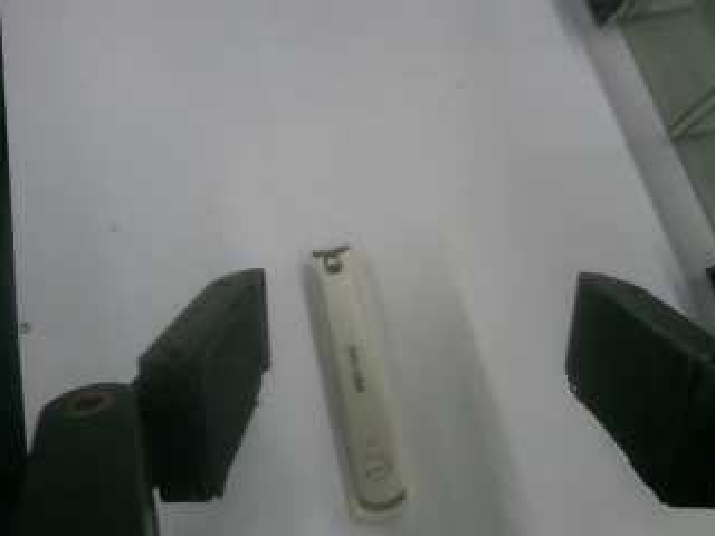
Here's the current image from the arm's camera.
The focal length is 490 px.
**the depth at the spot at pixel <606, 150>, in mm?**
157 mm.

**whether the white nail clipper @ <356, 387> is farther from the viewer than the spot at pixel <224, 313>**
Yep.

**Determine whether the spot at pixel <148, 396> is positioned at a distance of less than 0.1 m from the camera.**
Yep.

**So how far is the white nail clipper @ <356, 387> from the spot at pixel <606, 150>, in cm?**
11.2 cm.

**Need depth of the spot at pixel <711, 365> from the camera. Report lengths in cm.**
6.3 cm.

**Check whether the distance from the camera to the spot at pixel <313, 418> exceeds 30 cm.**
Nope.

